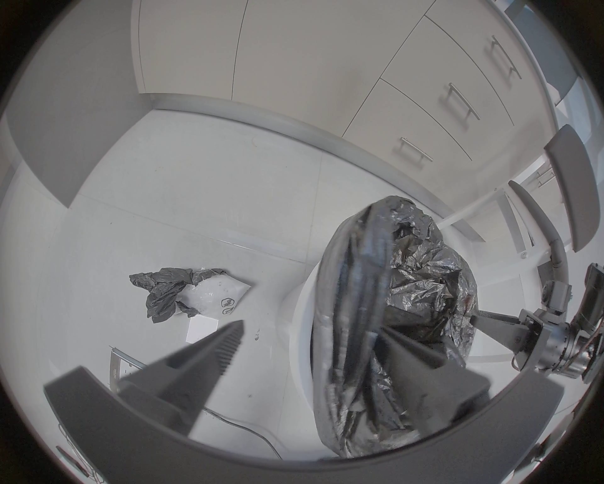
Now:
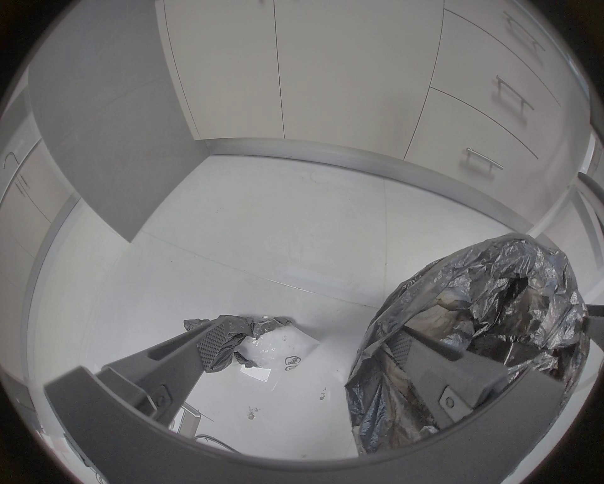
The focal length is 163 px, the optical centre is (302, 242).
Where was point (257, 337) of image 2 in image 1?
[196, 285]
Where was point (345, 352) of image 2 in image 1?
[274, 297]
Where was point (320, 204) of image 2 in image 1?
[257, 169]
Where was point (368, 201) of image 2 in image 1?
[303, 170]
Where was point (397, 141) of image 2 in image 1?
[338, 120]
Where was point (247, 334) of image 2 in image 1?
[187, 282]
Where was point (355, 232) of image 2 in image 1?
[286, 196]
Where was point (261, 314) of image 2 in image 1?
[199, 266]
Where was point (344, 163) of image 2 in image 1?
[287, 132]
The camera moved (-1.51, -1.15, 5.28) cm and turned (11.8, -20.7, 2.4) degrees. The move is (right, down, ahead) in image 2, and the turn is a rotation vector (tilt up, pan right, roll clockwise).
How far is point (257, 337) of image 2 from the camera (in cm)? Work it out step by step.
Same point in image 1: (196, 285)
Lens distortion: too large to triangulate
Depth: about 21.7 cm
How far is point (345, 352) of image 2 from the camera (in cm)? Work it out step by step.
Same point in image 1: (274, 297)
Lens distortion: too large to triangulate
Depth: about 25.9 cm
